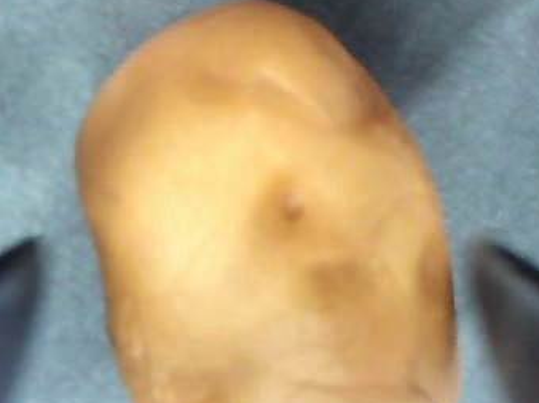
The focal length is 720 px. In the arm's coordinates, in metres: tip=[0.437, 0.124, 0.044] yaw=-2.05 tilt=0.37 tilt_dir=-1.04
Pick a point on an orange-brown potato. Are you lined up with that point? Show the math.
Orange-brown potato: at (270, 231)
Spot straight below the gripper: (265, 254)
Error right in the picture ~ -0.006 m
Error up in the picture ~ 0.011 m
Picture right, in the arm's axes = (cos(yaw), sin(yaw)) = (cos(-2.05), sin(-2.05)) = (-0.461, -0.887)
Picture up, in the arm's axes = (-sin(yaw), cos(yaw)) = (0.887, -0.461)
Move = error right * picture right + error up * picture up = -0.006 * (-0.461, -0.887) + 0.011 * (0.887, -0.461) = (0.013, 0.000) m
Goal = tip + move = (0.437, 0.124) + (0.013, 0.000) = (0.450, 0.124) m
Distance to move = sqrt(0.013**2 + 0.000**2) = 0.013 m
Lined up (within 0.02 m)? 0.013 < 0.02, so yes
